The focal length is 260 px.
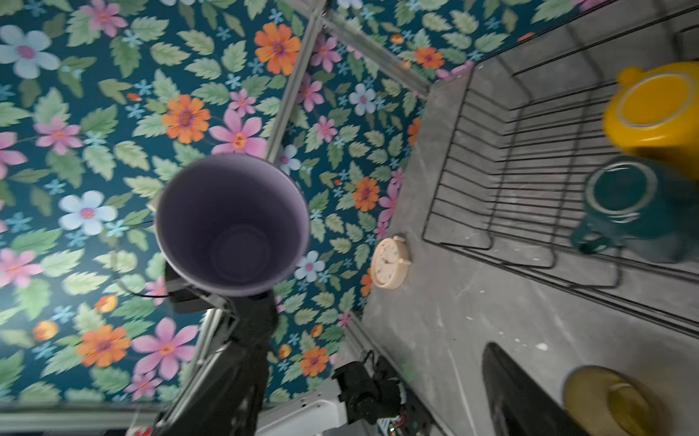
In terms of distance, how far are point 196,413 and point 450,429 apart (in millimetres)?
532

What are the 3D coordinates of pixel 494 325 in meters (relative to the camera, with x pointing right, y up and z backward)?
(0.243, -0.167, -0.428)

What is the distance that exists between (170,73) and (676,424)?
972 millimetres

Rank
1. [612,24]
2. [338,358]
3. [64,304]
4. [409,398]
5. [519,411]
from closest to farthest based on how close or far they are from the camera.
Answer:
[519,411], [612,24], [409,398], [64,304], [338,358]

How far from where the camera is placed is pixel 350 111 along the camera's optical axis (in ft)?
2.62

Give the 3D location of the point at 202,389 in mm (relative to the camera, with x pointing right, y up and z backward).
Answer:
(-189, -209, -371)

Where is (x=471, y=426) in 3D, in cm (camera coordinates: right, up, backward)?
(19.8, -31.4, -42.1)

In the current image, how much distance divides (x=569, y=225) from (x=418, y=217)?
353 mm

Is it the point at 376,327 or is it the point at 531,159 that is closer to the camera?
the point at 531,159

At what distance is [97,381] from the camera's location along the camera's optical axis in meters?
0.66

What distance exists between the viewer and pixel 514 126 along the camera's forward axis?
1.605ft

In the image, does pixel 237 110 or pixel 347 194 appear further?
pixel 347 194

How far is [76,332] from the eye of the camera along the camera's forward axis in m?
0.64

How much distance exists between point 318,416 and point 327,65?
31.14 inches

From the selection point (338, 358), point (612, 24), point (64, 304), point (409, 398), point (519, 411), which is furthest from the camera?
point (338, 358)

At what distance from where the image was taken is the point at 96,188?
617 millimetres

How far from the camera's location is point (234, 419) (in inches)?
3.23

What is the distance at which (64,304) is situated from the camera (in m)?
0.62

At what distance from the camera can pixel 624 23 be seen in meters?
0.36

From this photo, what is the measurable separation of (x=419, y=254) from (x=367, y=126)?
41.7 centimetres

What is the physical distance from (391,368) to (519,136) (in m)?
0.54

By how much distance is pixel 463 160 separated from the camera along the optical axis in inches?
23.28

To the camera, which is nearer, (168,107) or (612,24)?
(612,24)
